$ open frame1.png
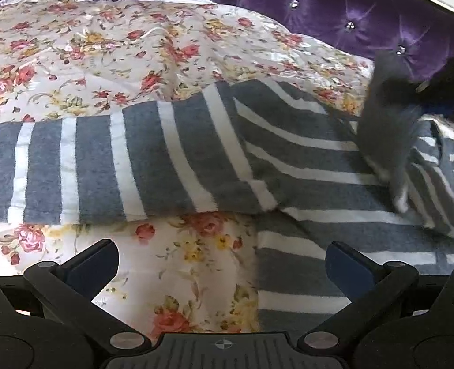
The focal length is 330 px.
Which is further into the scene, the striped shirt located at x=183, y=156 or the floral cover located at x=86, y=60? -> The floral cover.
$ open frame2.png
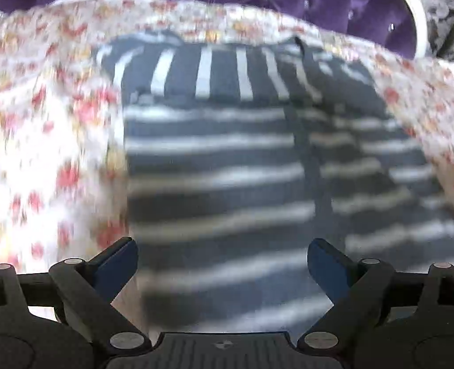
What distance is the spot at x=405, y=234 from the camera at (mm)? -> Around 245 millimeters.
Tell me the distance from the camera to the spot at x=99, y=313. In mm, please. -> Around 71 millimeters.
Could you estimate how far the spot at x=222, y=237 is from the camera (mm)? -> Around 229 millimeters.
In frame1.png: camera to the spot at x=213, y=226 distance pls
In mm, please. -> Around 214 millimeters.
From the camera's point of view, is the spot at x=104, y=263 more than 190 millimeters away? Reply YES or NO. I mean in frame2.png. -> NO.
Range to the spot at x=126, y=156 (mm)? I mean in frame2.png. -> Around 259 millimeters.
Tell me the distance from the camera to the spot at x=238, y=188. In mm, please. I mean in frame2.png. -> Around 256 millimeters.
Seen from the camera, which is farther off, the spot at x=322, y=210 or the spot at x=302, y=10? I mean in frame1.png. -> The spot at x=302, y=10.
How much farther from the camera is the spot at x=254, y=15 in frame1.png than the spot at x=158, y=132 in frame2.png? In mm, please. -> 197 millimeters.
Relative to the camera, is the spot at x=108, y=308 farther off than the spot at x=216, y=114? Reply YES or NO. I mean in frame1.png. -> NO.
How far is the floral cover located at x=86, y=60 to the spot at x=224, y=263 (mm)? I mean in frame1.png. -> Around 260 millimeters.
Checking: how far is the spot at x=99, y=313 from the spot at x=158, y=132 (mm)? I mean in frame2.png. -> Around 222 millimeters.
